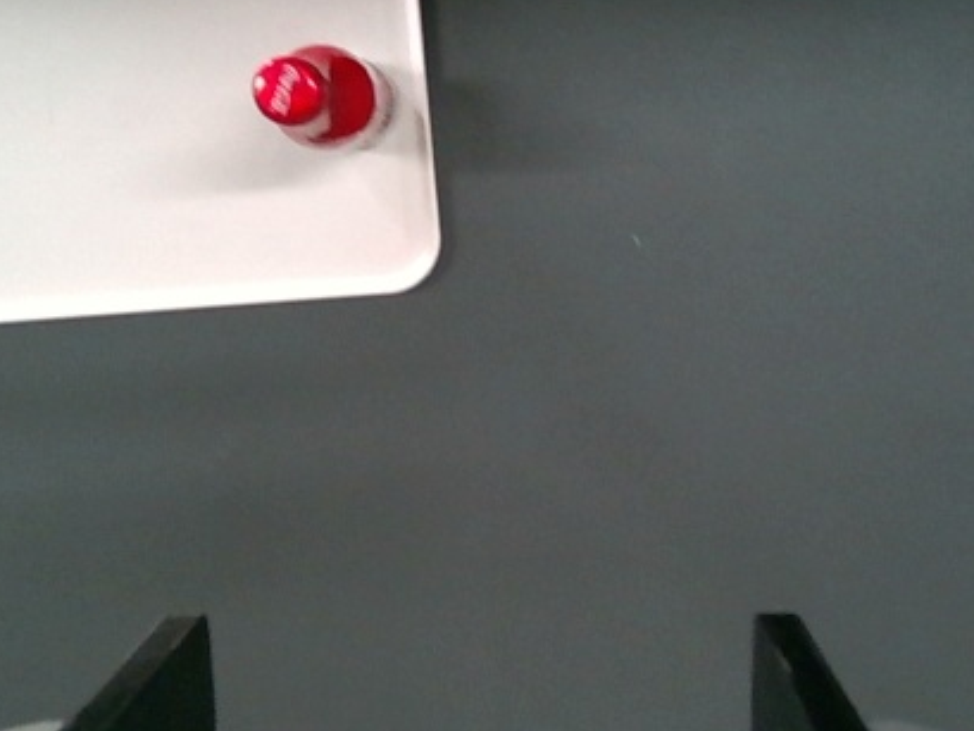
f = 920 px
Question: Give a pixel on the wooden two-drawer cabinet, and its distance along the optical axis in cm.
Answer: I can't find the wooden two-drawer cabinet in this picture.

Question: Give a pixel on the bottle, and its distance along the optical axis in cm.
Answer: (x=315, y=101), 38.5 cm

